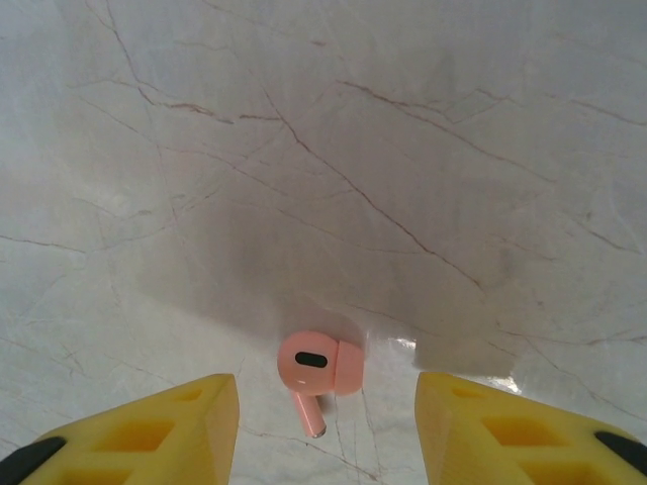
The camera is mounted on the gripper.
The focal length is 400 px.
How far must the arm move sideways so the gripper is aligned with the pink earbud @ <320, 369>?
0.1 cm left
